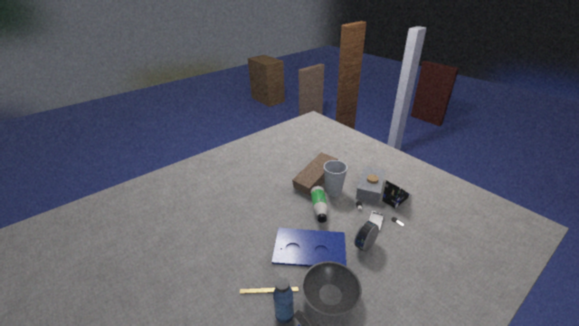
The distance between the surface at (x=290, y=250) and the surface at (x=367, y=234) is 0.23 metres.
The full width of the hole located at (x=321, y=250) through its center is 0.04 metres.
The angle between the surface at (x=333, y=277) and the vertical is 56°.
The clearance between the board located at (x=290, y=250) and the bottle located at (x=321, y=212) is 0.03 metres.
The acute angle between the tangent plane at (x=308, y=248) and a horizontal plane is 0°.
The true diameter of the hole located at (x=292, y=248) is 0.04 metres.
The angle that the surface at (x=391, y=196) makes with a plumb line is 0°.
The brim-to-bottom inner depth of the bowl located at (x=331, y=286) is 0.03 metres.
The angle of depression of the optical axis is 34°.
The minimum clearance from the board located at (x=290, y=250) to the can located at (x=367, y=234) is 0.03 metres.
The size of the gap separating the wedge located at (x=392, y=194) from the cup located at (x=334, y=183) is 0.13 metres.
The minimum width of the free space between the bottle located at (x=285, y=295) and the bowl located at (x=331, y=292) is 0.03 metres.
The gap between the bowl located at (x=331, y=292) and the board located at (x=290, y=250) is 0.02 metres.
